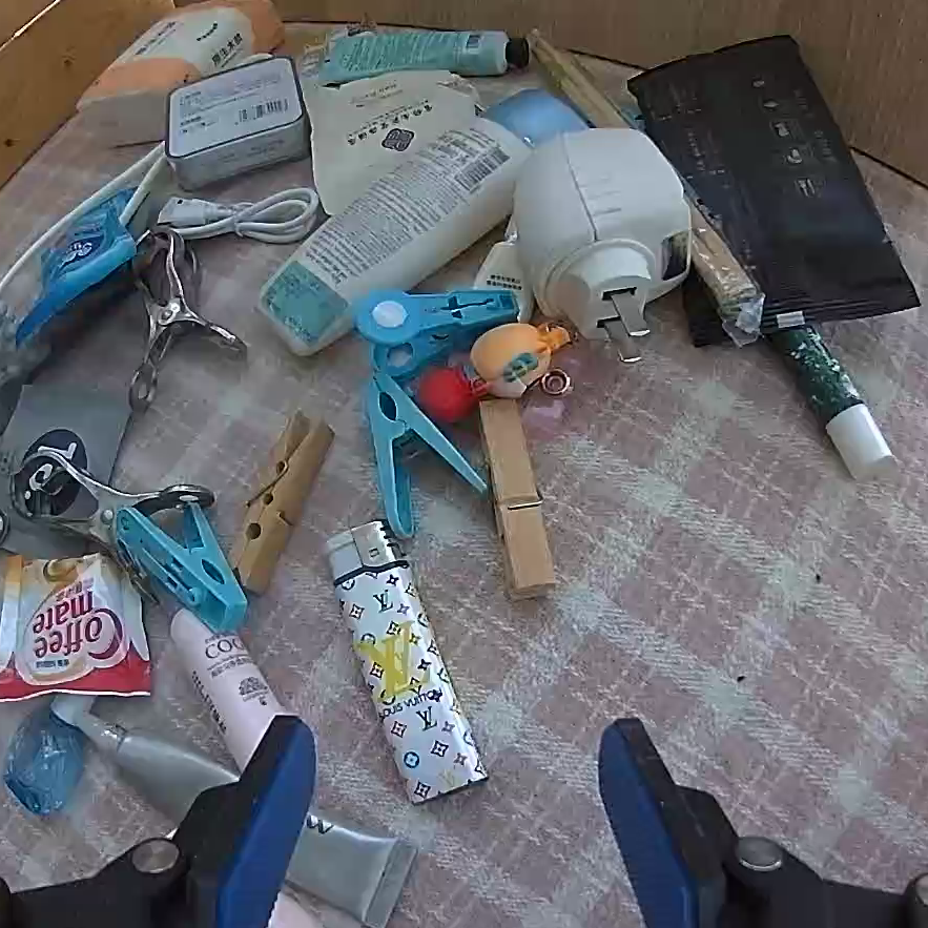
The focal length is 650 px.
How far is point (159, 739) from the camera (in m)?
0.18
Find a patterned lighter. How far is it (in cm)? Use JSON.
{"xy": [408, 676], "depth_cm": 17.4}
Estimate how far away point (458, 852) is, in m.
0.17
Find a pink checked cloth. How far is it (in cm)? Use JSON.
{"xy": [716, 595], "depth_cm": 17.4}
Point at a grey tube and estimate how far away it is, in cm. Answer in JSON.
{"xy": [336, 845], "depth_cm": 16.8}
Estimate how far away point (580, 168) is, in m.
0.16
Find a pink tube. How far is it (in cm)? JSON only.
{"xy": [225, 680], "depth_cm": 17.4}
